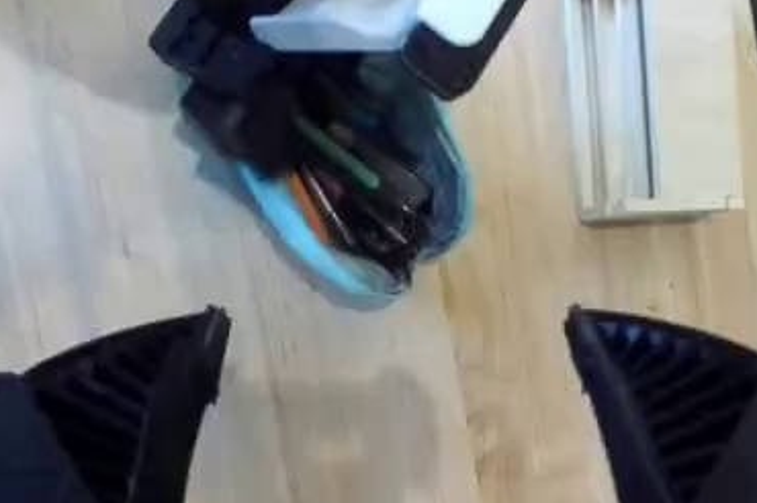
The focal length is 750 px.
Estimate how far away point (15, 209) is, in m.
0.486
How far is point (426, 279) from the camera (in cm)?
55.4
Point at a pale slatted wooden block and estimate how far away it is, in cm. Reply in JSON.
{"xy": [653, 84], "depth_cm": 53.7}
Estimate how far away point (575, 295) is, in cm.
58.5
